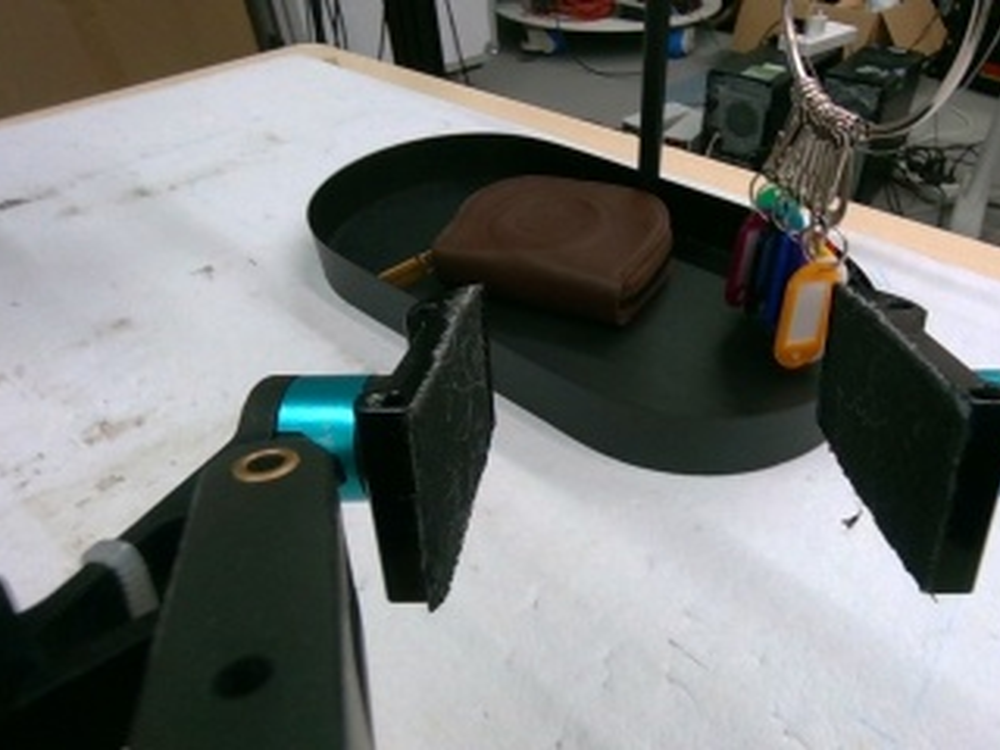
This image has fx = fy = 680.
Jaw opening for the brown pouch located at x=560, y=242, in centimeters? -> 10.9 cm
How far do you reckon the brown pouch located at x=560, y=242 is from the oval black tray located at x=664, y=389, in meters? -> 0.089 m
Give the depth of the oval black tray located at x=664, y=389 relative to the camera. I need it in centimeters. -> 28.1 cm
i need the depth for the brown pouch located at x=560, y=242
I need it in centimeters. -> 31.6 cm
